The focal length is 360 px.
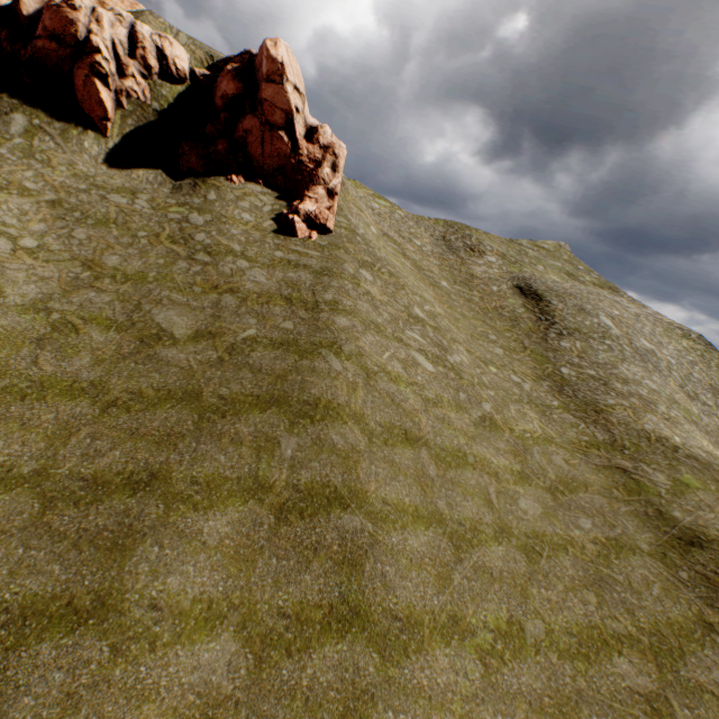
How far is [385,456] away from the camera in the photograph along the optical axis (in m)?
13.4

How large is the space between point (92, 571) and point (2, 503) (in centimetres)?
319

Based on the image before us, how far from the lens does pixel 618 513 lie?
16.1 meters

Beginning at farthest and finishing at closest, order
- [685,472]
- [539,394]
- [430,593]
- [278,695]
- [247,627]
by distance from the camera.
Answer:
[539,394] → [685,472] → [430,593] → [247,627] → [278,695]

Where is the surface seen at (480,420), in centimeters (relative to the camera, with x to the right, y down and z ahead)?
(613, 311, 1825)

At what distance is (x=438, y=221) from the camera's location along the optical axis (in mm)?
49469

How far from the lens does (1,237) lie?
1477cm

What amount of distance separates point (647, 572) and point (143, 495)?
17644mm

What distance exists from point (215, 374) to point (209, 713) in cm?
944

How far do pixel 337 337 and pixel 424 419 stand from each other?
5304 millimetres

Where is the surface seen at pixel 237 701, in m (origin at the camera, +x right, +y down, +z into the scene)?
(-2.62, 7.34, 7.71)

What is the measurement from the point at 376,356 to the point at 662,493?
50.3 ft

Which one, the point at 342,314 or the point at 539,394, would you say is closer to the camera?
the point at 342,314

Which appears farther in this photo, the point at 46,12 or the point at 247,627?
the point at 46,12

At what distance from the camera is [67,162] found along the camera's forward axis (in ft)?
63.6

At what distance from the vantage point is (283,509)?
10789 mm

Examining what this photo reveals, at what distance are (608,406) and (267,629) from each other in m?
23.3

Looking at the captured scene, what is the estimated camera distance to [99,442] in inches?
432

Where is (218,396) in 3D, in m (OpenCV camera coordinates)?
(-5.07, 1.31, 12.94)

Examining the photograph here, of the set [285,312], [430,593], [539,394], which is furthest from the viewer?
[539,394]

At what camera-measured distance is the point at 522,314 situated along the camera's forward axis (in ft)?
105

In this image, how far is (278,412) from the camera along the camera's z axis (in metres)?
12.9

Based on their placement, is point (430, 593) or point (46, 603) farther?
point (430, 593)
